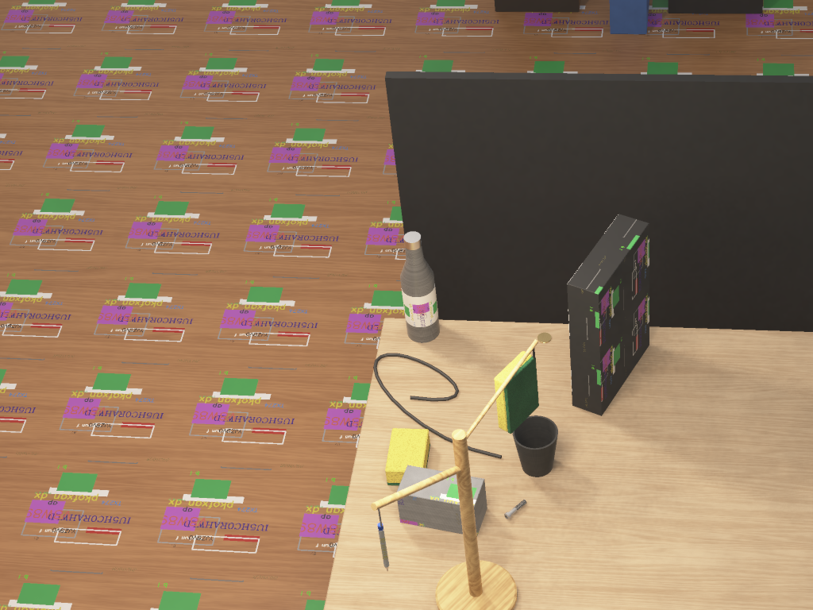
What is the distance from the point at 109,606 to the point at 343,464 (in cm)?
60.1

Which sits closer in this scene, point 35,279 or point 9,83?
point 35,279

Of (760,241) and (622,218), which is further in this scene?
(760,241)

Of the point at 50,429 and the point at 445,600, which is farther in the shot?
the point at 50,429

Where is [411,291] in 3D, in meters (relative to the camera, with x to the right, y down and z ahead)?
(0.009, -0.024, 3.238)

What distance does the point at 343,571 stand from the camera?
2969 millimetres

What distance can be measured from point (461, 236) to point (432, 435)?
58.3 cm

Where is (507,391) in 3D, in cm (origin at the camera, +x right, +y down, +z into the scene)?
(14.8, 12.7, 269.4)

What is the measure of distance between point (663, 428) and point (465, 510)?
526mm

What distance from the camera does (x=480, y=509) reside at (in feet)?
9.810

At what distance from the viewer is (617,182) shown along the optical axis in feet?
11.367

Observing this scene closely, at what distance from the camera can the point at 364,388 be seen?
4237 mm

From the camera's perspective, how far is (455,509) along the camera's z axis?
2.960 metres

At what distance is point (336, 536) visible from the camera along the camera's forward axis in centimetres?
393.2

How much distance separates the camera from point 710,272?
11.784 ft

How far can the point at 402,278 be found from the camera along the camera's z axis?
3.241m

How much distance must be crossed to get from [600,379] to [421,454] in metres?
0.326
